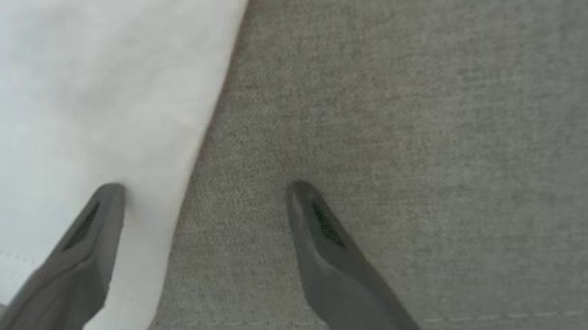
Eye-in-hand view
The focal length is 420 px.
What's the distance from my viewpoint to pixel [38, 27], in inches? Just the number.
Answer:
3.4
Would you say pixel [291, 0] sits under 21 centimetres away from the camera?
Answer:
Yep.
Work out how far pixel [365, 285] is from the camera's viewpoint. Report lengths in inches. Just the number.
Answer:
3.2
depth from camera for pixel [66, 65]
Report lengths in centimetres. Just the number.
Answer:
9.0
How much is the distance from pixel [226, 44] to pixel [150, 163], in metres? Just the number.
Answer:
0.036
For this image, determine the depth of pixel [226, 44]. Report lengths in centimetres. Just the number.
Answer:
9.4
